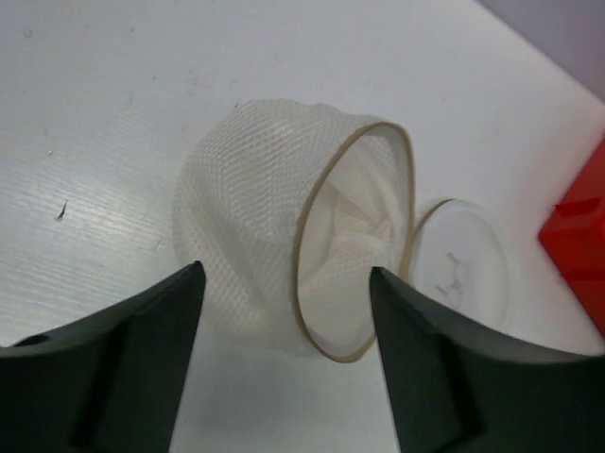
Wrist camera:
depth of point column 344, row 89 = 33.8 centimeters.
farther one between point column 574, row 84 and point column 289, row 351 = Point column 574, row 84.
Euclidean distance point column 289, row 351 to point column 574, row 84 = 50.7 centimeters.
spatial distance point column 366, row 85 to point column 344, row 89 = 2.5 centimeters.
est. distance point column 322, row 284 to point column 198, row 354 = 10.1 centimeters.
